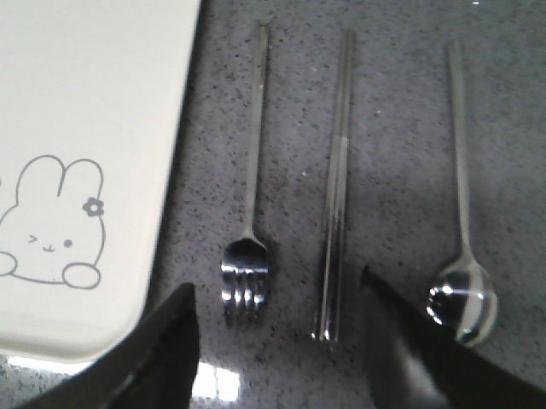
1. The spot at x=479, y=348 and the spot at x=393, y=31: which is further from the camera? Format: JSON
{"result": "spot at x=393, y=31"}
2. Range to the spot at x=428, y=306 (inches)? Format: JSON
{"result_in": 9.1}
3. how far apart the spot at x=533, y=357 and the spot at x=479, y=348
Answer in inches. Format: JSON
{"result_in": 1.1}
4. Tell me the distance from the camera to the spot at x=218, y=127. Answer in inches. Format: JSON
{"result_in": 10.0}
5. Depth to the spot at x=361, y=327, please. Answer in inches. Format: JSON
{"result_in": 9.0}
